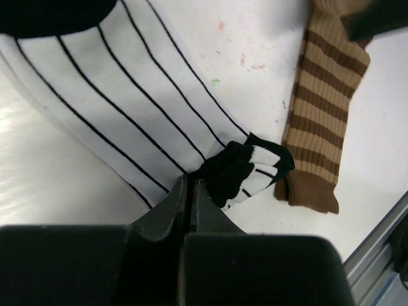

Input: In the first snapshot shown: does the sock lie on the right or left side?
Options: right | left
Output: left
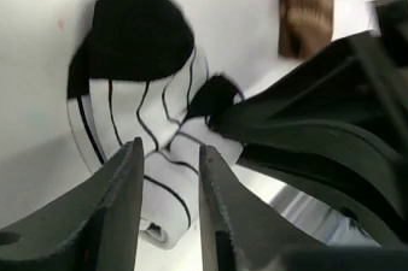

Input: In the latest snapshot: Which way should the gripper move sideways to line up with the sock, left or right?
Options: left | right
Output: left
